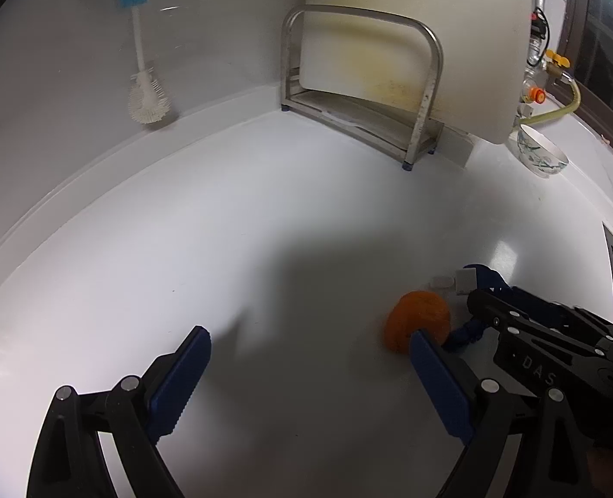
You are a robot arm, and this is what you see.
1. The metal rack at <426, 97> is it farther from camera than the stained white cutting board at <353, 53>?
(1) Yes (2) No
(2)
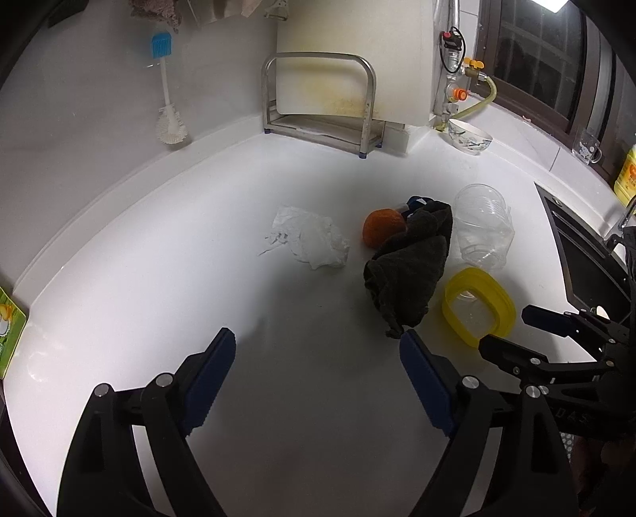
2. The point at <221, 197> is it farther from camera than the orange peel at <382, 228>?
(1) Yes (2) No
(1)
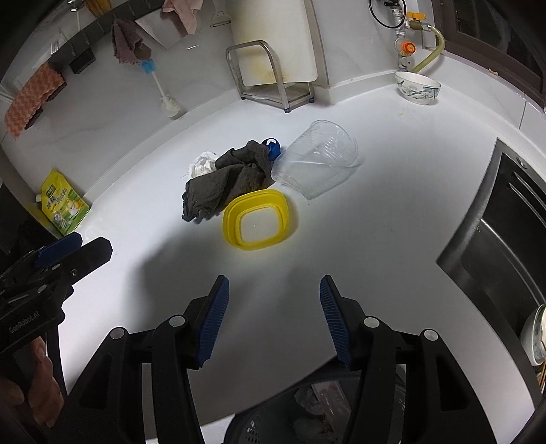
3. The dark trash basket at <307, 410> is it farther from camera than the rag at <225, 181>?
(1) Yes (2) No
(2)
